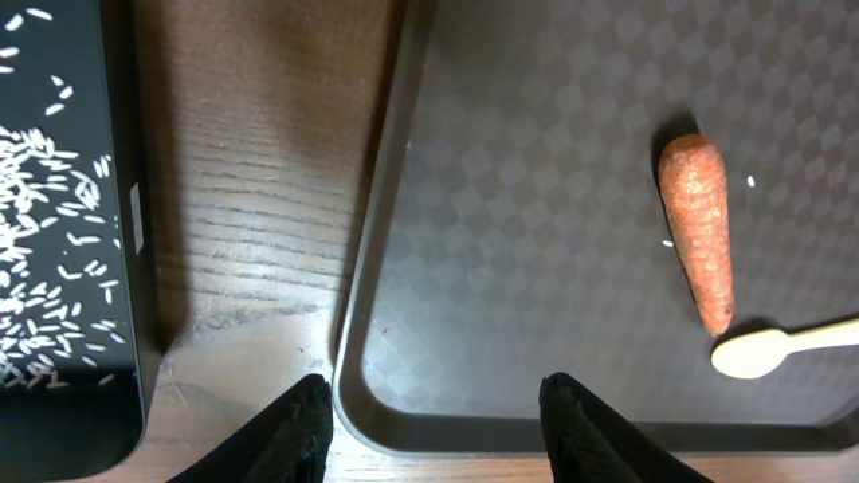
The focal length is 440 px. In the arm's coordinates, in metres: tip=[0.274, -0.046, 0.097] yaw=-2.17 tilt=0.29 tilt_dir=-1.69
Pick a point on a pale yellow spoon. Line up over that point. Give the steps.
Pale yellow spoon: pixel (746, 357)
Where the gripper would land: (371, 247)
Offset right in the picture ≈ 0.227 m
Offset up in the picture ≈ -0.088 m
Picture right, in the arm's axes = (cos(yaw), sin(yaw)) = (cos(-2.17), sin(-2.17)) = (-0.564, -0.826)
Picture up, in the arm's axes = (-sin(yaw), cos(yaw)) = (0.826, -0.564)
Move = offset right · picture right + offset up · picture up = 0.227 · (-0.564, -0.826) + (-0.088) · (0.826, -0.564) = (-0.201, -0.138) m
Target = tip + move = (0.274, -0.046) + (-0.201, -0.138) = (0.073, -0.184) m
Length of the move = √((-0.201)² + (-0.138)²) = 0.244 m
Lined up before moving (within 0.02 m)? 0.244 ≥ 0.02, so no
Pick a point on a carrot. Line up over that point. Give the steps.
Carrot: pixel (693, 181)
Where the gripper would land: (371, 247)
Offset right in the picture ≈ 0.139 m
Offset up in the picture ≈ 0.028 m
Picture right, in the arm's axes = (cos(yaw), sin(yaw)) = (cos(-2.17), sin(-2.17)) = (-0.564, -0.826)
Picture up, in the arm's axes = (-sin(yaw), cos(yaw)) = (0.826, -0.564)
Move = offset right · picture right + offset up · picture up = 0.139 · (-0.564, -0.826) + 0.028 · (0.826, -0.564) = (-0.055, -0.131) m
Target = tip + move = (0.274, -0.046) + (-0.055, -0.131) = (0.219, -0.177) m
Length of the move = √((-0.055)² + (-0.131)²) = 0.142 m
Lined up before moving (within 0.02 m)? 0.142 ≥ 0.02, so no
